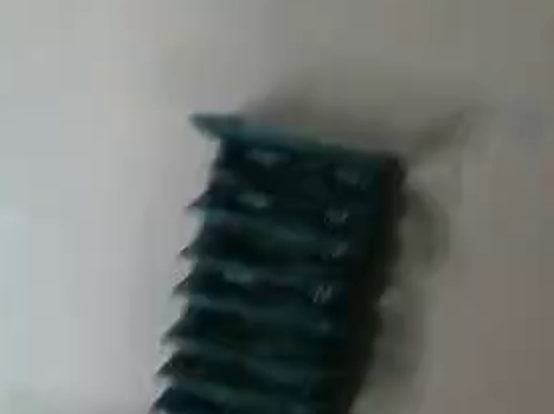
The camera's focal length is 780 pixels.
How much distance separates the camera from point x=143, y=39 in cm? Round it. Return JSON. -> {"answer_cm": 54}
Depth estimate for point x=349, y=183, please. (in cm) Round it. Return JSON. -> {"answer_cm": 48}
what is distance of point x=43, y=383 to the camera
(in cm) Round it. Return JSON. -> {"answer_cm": 57}
